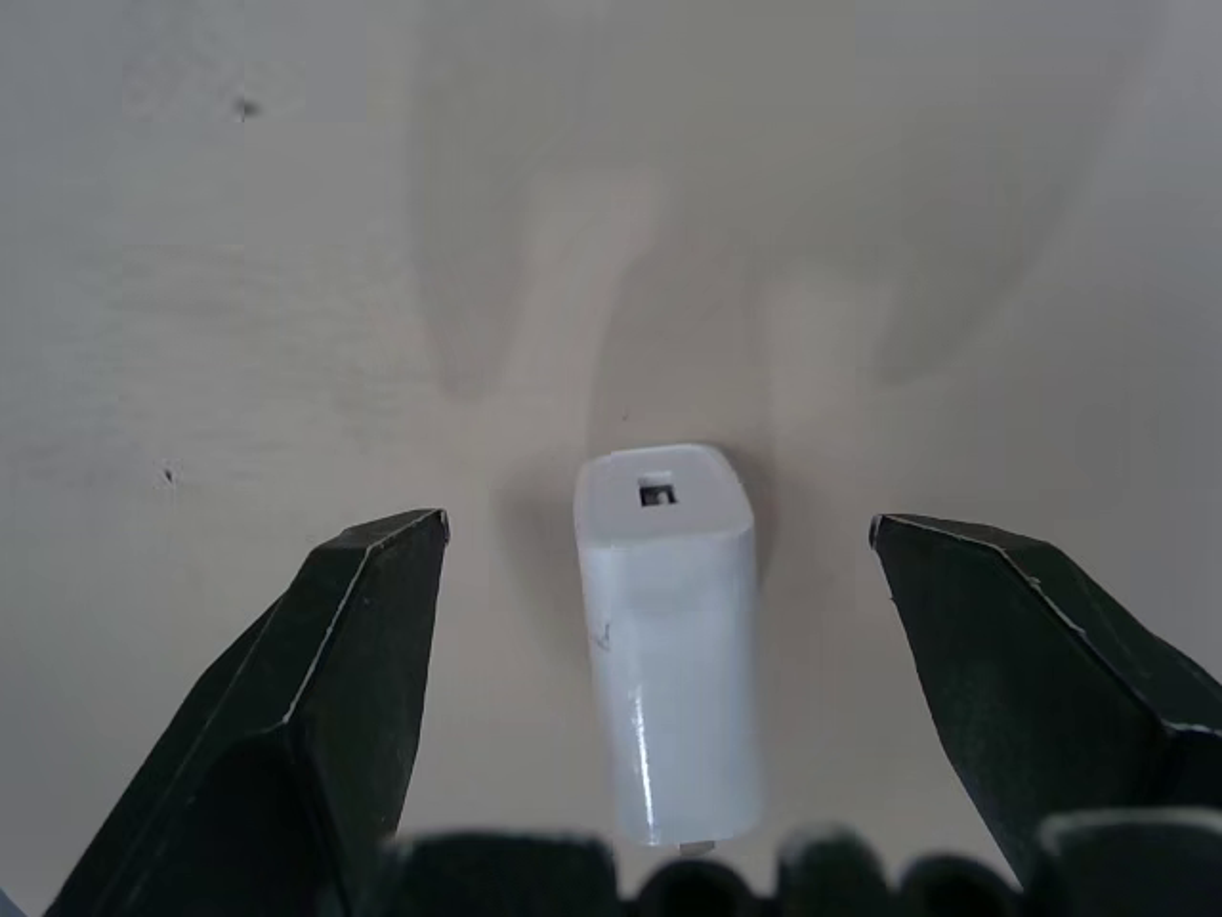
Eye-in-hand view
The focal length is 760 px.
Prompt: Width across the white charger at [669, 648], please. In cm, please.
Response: 2.2

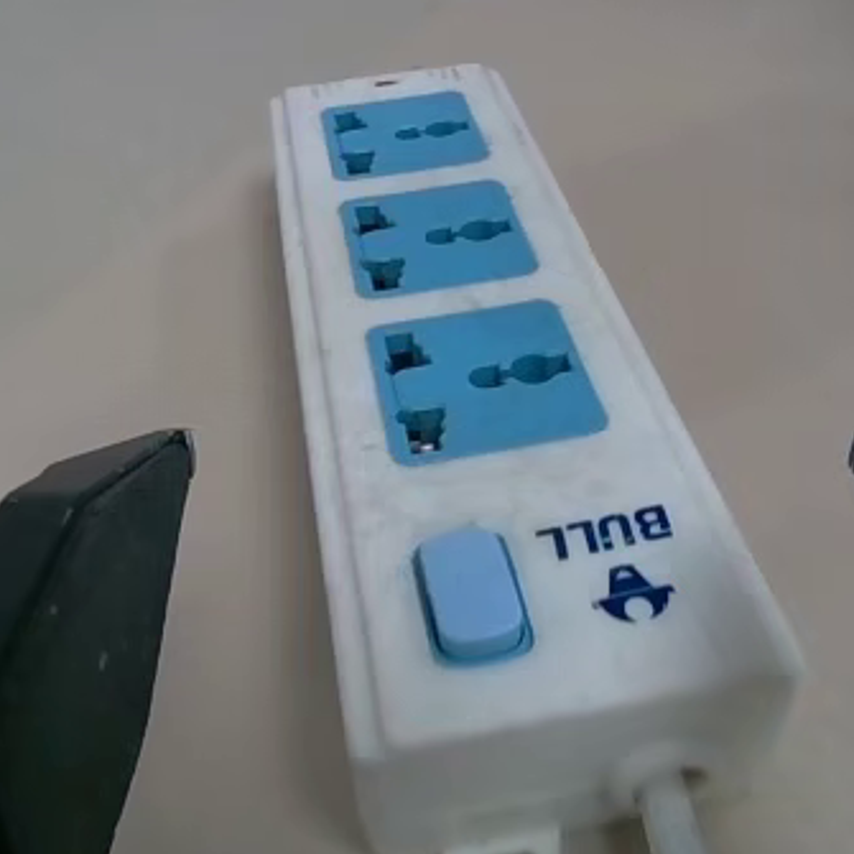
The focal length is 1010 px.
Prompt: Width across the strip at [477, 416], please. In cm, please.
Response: 5.2

